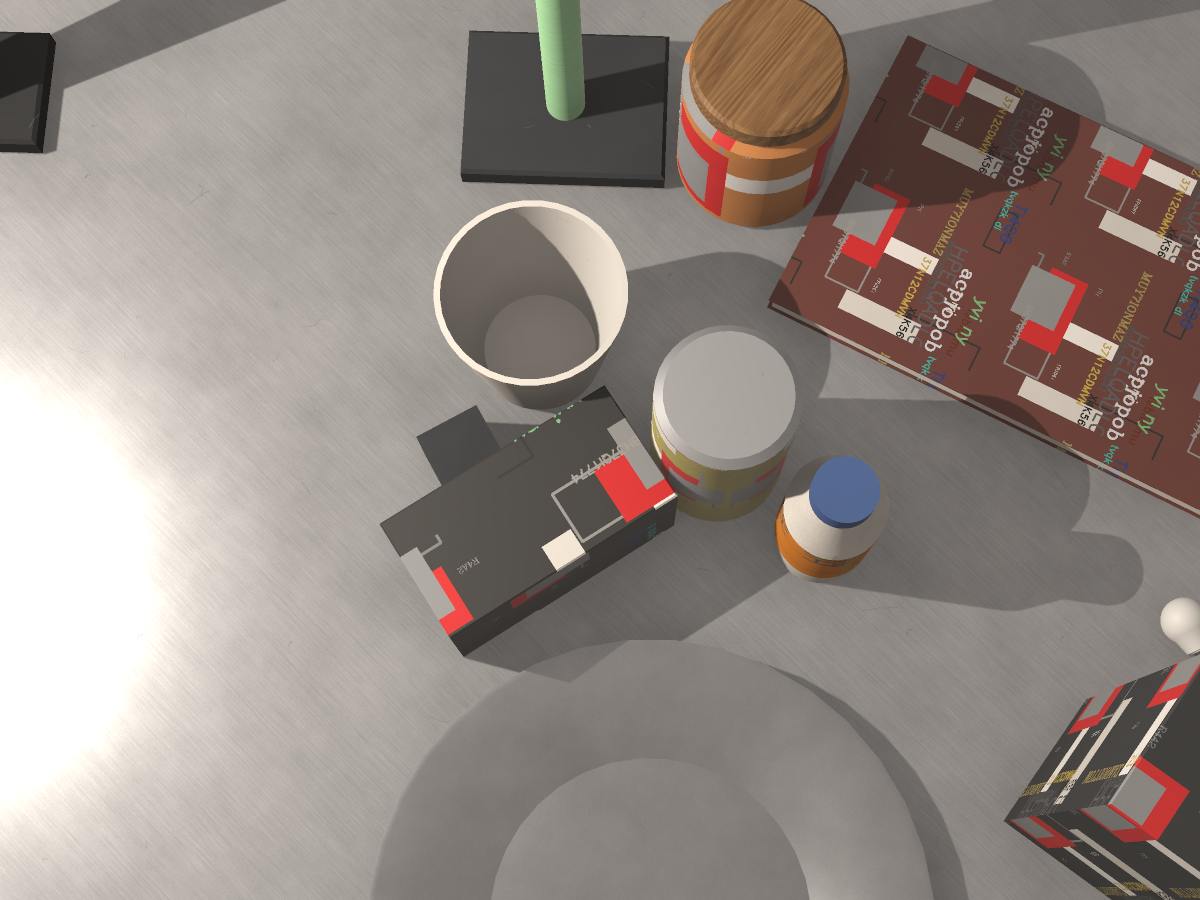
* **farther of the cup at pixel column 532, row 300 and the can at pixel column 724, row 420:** The cup
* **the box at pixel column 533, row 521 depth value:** 32.1 in
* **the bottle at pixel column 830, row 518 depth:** 30.6 in
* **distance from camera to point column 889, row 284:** 35.5 in
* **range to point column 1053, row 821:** 30.2 in
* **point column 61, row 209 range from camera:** 36.7 in
